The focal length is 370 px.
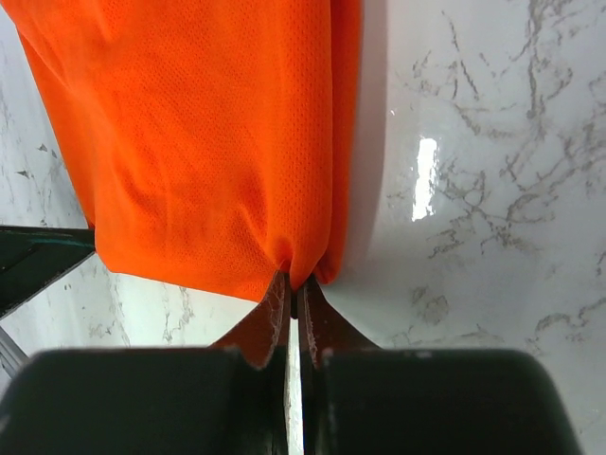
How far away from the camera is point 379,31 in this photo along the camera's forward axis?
11.1 cm

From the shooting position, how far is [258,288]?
0.516 feet

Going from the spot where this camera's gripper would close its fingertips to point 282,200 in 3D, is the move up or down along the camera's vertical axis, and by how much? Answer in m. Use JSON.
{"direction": "up", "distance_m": 0.030}

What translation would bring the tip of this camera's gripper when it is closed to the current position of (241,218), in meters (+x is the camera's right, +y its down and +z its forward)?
(-0.022, -0.025, 0.001)

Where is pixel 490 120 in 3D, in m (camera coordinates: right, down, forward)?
(0.051, -0.029, 0.098)

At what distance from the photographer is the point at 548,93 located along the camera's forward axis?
0.089 meters

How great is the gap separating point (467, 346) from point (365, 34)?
4.06 inches

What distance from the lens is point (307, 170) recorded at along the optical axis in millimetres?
122

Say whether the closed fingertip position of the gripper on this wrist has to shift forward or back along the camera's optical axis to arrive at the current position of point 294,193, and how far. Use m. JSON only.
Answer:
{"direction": "back", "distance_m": 0.025}

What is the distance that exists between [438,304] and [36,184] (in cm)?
35.7

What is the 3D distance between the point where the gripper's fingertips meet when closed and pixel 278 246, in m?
0.020

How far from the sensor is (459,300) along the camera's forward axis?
115 mm

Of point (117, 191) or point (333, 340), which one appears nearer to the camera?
point (333, 340)

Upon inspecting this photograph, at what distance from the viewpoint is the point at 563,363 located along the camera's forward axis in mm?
101

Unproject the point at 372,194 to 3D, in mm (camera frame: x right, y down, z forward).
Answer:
(24, -11, 126)

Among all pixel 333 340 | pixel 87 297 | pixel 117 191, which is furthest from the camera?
pixel 87 297

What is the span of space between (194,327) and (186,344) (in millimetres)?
19

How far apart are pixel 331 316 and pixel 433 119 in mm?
63

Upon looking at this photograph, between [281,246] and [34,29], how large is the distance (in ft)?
0.621

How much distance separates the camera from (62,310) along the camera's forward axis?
0.369m

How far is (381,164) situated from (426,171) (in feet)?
0.050

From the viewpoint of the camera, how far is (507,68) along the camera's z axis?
93mm

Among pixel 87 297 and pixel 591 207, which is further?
pixel 87 297

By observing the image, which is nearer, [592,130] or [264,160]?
[592,130]

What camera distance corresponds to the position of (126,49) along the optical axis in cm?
16.1

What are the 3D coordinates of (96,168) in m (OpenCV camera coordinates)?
(-0.117, -0.034, 0.209)

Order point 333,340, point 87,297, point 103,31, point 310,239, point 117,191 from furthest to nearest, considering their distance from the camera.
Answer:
point 87,297 → point 117,191 → point 103,31 → point 310,239 → point 333,340
